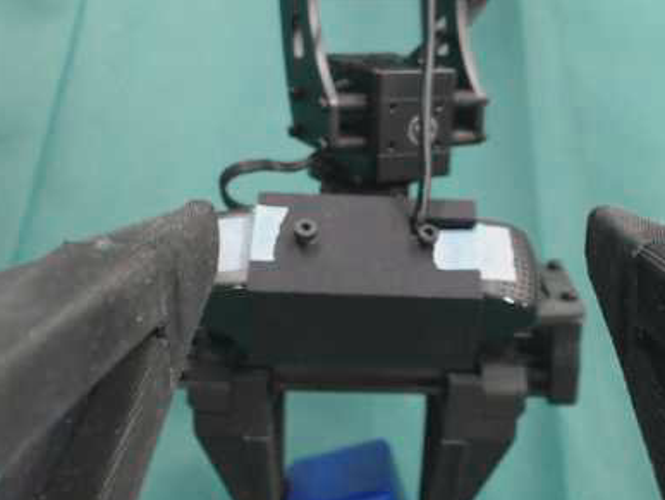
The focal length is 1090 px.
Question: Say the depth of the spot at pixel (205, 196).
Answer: Approximately 50.8 cm

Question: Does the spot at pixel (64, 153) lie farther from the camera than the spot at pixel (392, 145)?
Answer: Yep

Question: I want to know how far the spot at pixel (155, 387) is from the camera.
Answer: Approximately 14.2 cm

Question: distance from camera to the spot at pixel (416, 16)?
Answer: Approximately 57.4 cm

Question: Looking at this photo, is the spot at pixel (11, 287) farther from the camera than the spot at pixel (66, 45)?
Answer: Nope

